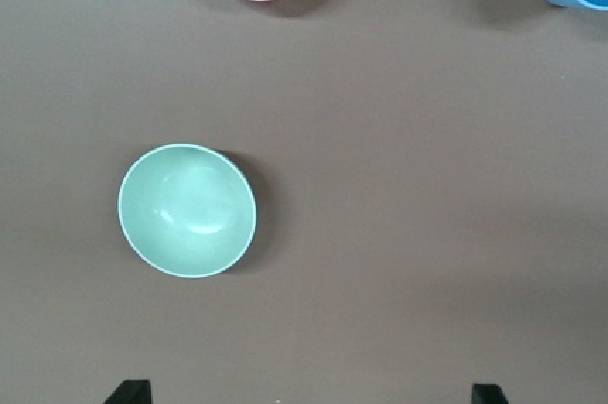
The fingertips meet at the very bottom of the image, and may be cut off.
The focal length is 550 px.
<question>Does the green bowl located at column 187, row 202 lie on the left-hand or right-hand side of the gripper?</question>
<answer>left</answer>
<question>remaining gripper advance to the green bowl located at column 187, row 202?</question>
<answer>41.7 cm</answer>
